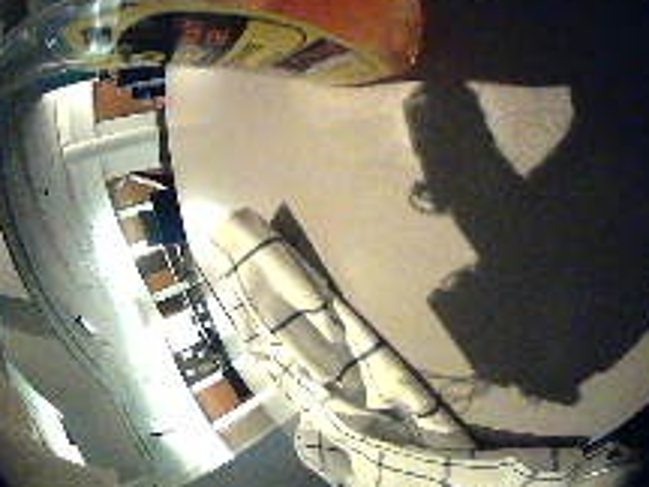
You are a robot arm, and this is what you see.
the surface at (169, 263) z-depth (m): 4.343
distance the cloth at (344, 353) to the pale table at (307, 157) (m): 0.136
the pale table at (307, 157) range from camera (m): 0.130
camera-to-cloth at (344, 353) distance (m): 0.156
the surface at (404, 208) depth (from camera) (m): 0.095
